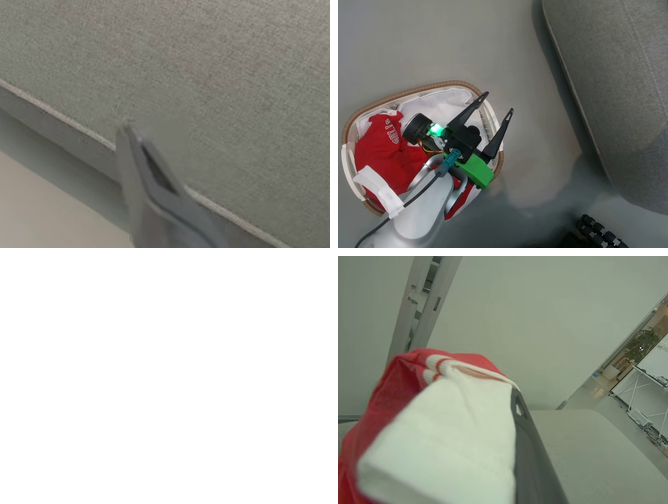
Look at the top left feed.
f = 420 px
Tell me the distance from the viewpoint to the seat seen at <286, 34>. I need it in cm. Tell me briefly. 30.0 centimeters or so.
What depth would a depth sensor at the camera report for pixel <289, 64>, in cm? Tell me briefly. Around 30.7 centimeters.
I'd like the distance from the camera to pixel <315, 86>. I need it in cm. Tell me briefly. About 31.1 centimeters from the camera.
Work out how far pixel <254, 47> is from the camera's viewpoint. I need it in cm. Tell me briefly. 30.7 centimeters from the camera.
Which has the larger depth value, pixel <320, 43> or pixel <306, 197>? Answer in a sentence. Pixel <306, 197> is further away.
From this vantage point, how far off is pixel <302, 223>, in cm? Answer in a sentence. It's 37.5 centimeters away.
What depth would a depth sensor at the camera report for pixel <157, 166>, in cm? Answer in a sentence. I'd estimate 9.6 centimeters.
